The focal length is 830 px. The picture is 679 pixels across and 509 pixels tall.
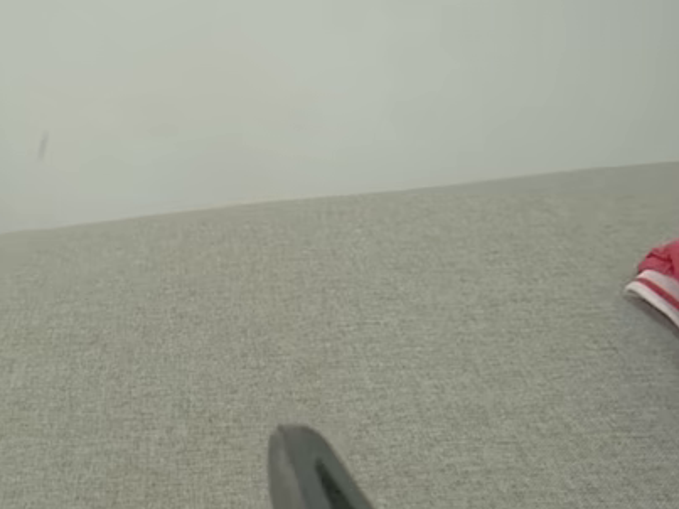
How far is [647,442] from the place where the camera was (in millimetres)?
257

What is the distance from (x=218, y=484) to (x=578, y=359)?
131mm

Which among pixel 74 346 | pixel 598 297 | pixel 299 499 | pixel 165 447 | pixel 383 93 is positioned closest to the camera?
pixel 299 499

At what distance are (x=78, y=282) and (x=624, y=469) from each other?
0.227 metres

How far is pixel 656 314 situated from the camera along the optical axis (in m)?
0.325

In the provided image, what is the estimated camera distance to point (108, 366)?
28.9 centimetres

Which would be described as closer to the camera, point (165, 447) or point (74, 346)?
point (165, 447)

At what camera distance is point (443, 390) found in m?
0.278

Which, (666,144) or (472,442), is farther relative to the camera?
(666,144)

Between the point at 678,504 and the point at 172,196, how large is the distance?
0.438 metres

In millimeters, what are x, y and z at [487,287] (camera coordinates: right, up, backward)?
(55, -14, -344)

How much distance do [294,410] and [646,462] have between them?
100 mm

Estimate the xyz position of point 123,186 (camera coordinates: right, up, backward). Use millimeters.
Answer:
(-153, 52, -597)

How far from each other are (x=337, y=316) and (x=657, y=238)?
0.147m

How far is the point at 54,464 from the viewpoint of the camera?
9.38 inches

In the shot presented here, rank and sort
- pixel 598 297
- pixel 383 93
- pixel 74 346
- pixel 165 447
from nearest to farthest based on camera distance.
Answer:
pixel 165 447
pixel 74 346
pixel 598 297
pixel 383 93

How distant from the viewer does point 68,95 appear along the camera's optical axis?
568 millimetres

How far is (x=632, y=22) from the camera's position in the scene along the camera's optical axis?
2.003ft

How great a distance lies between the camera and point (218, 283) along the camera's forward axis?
1.153ft

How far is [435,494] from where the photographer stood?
0.234 meters

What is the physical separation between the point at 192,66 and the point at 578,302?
1.104 ft

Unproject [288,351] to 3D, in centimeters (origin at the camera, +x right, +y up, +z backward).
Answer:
(-1.7, -3.3, -29.8)
